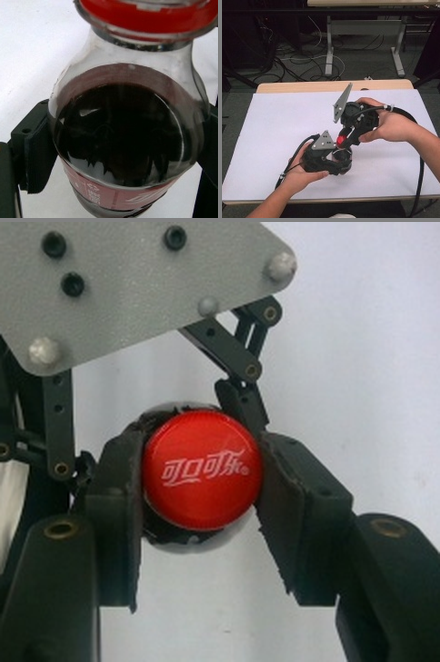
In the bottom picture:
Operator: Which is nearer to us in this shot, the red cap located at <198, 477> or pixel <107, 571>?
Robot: pixel <107, 571>
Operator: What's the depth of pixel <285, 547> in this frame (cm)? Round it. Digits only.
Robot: 9
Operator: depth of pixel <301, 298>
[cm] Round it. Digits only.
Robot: 34
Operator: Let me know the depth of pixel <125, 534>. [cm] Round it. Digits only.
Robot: 8
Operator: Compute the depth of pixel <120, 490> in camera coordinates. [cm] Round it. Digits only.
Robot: 7
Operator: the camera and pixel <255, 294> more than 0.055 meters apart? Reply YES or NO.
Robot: YES
